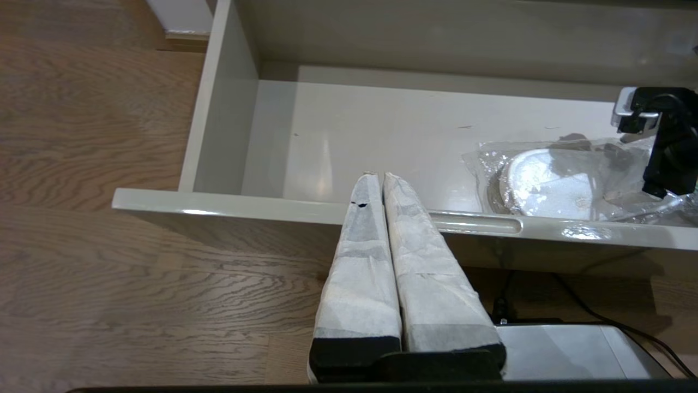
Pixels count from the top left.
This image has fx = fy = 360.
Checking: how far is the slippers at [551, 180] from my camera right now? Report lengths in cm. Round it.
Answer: 50
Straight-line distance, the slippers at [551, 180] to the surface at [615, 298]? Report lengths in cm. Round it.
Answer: 60
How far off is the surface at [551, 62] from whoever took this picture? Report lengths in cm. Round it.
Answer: 54
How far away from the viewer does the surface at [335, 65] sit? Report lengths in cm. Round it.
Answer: 59
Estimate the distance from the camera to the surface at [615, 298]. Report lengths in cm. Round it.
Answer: 87
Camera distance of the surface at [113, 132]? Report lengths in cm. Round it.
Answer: 100
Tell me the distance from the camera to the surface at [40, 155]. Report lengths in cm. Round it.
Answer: 97
